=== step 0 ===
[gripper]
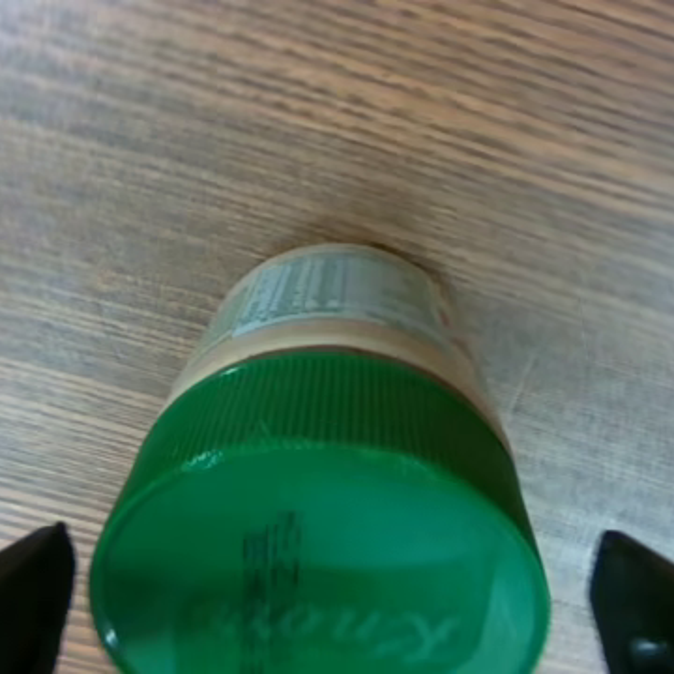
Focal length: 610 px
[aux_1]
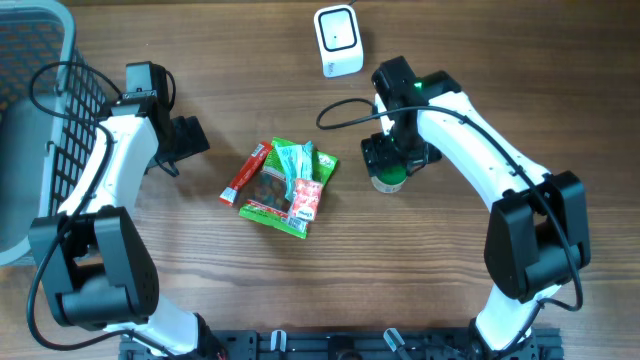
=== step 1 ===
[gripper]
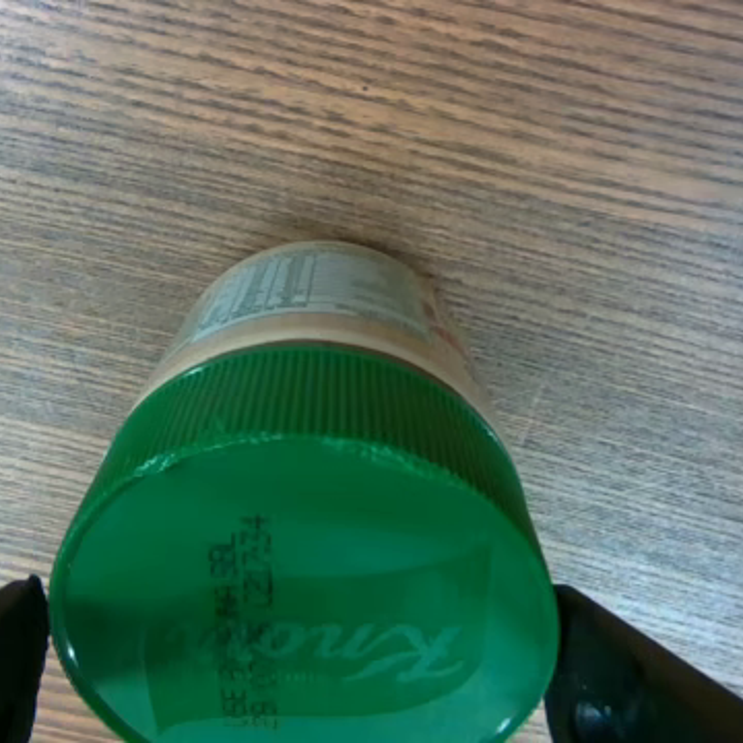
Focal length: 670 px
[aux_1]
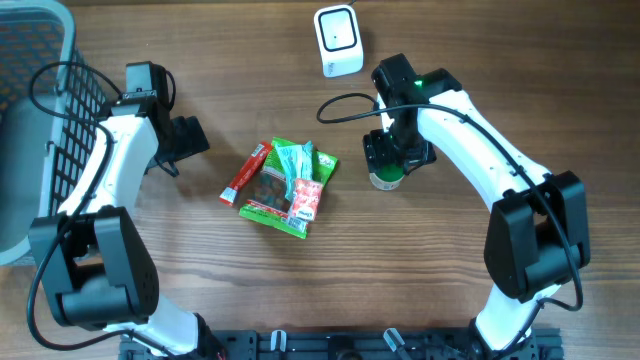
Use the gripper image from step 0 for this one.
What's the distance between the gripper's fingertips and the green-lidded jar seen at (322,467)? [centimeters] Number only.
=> 2.7
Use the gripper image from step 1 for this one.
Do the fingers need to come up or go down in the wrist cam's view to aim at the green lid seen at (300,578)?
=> up
